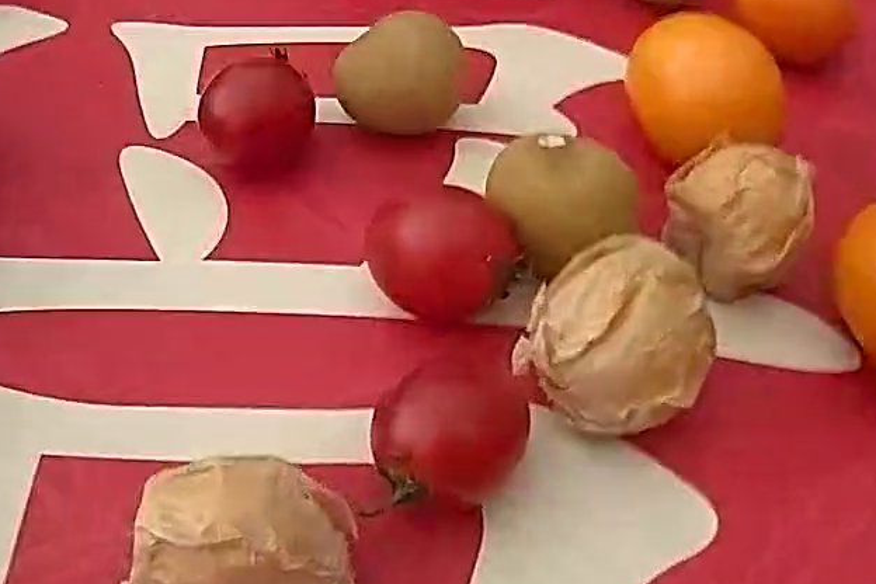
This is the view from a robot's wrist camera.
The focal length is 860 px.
Which side of the frame should the arm head for if it wants to touch the red cloth at (840,532): left or right?
right
If air were blown at the red cloth at (840,532) from the photo's middle outward, which way would the red cloth at (840,532) be pushed, left or right?
right
